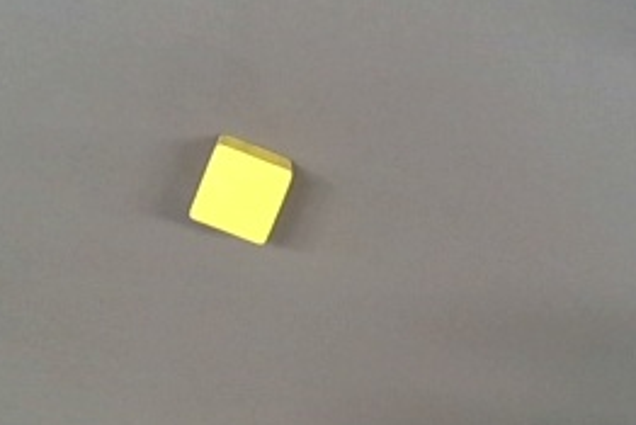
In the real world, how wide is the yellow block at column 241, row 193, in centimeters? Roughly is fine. 5 cm
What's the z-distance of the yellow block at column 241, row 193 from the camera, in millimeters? 568 mm
